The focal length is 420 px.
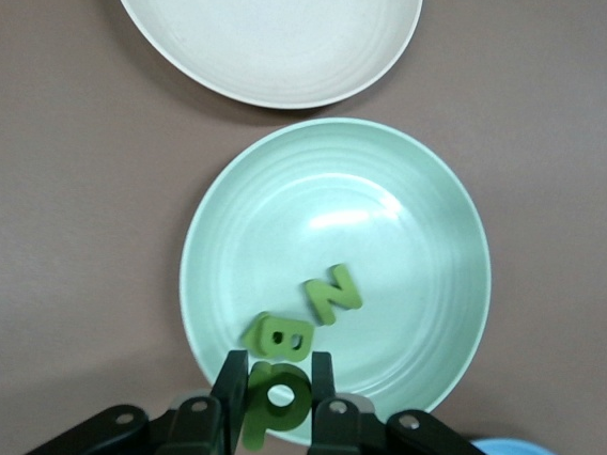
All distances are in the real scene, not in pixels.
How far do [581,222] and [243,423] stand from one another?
31.9 centimetres

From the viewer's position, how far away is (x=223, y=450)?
0.12 meters

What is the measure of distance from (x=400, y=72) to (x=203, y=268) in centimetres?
19.5

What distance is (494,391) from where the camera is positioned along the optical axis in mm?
302

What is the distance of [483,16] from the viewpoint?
0.32 m

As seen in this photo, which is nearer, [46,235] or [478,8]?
[46,235]

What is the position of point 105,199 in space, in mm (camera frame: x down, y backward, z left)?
(-17, -244, 117)

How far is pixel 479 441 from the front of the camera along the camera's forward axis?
276mm

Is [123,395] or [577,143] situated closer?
[123,395]

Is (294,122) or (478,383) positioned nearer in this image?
(294,122)

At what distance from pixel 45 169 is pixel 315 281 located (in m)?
0.17

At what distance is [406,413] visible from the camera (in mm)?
111

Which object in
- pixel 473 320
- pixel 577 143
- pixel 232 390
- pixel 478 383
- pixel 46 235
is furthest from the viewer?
pixel 577 143

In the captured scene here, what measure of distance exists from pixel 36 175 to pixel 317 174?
166mm

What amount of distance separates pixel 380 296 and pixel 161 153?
169 mm

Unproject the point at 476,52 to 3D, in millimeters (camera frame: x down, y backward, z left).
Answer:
(-134, -315, -132)

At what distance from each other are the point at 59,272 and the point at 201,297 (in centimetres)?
8.3

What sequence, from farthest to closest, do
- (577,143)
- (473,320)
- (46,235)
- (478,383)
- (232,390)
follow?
(577,143)
(478,383)
(473,320)
(46,235)
(232,390)

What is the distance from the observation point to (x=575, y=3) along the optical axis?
1.120ft

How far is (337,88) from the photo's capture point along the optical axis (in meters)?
0.27

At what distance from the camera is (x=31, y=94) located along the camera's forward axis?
23.8cm

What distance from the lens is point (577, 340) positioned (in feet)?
1.06

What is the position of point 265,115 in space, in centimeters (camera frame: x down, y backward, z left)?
(-7.3, -27.1, 2.5)
